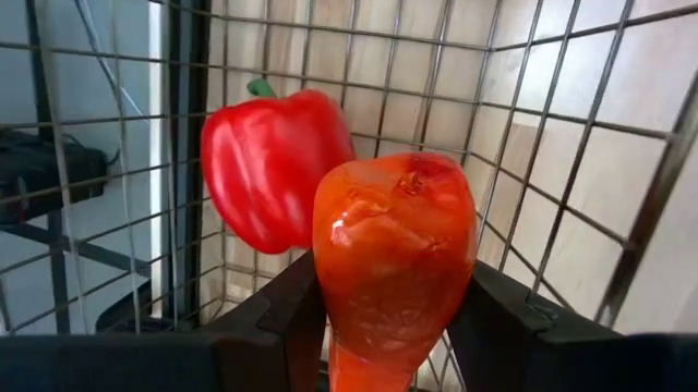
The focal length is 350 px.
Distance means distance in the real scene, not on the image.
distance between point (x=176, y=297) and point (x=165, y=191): 8.0 cm
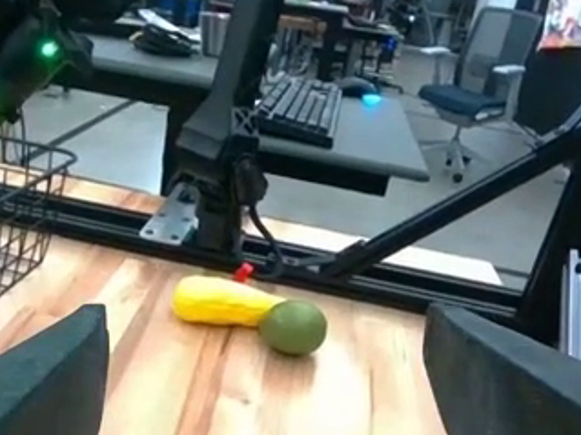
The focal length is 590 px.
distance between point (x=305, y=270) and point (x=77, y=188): 34.4 cm
